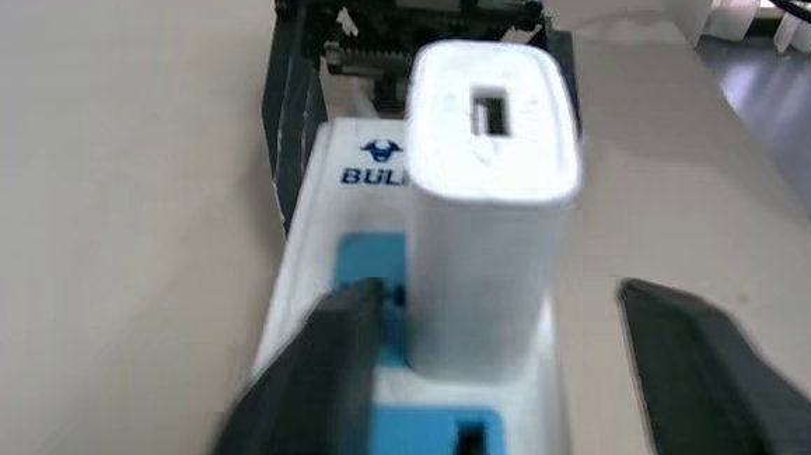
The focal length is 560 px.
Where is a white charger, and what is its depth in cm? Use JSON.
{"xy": [493, 142], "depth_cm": 8.3}
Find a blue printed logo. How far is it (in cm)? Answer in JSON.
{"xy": [381, 150], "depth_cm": 15.0}
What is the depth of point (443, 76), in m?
0.095
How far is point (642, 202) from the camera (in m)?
0.193
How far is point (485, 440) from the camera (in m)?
0.090
